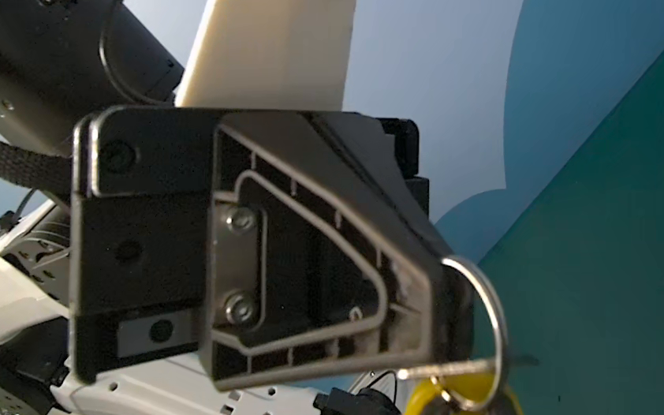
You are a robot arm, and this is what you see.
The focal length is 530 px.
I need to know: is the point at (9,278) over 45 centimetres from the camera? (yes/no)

No

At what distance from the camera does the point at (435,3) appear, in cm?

63.0 centimetres

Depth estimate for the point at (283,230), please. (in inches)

5.3 inches

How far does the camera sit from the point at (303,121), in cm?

13.6 centimetres

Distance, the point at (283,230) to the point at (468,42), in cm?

57.9 centimetres

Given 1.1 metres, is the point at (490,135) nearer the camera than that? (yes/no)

Yes

